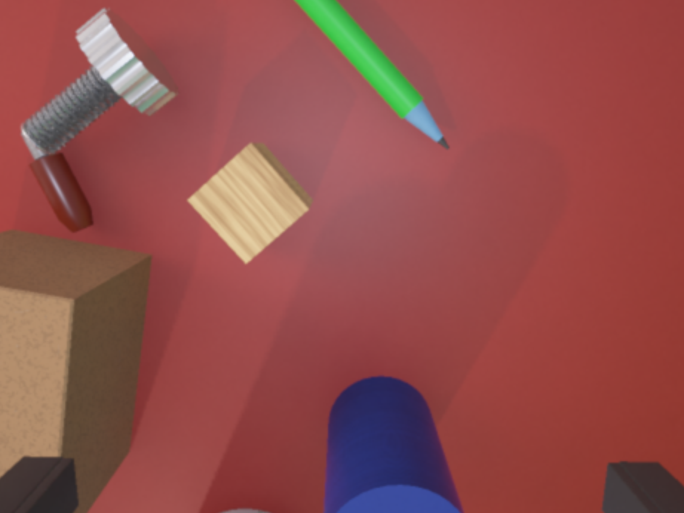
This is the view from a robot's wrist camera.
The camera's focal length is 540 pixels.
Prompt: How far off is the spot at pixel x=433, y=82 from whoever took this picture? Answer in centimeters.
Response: It's about 23 cm away.

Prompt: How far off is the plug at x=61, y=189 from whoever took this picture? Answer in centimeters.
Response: It's about 22 cm away.

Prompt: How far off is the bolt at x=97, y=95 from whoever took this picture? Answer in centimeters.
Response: It's about 20 cm away.

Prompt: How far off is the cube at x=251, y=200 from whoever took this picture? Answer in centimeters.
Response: It's about 20 cm away.

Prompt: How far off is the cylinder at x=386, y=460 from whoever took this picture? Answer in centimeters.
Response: It's about 19 cm away.

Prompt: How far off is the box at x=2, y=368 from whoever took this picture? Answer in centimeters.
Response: It's about 17 cm away.

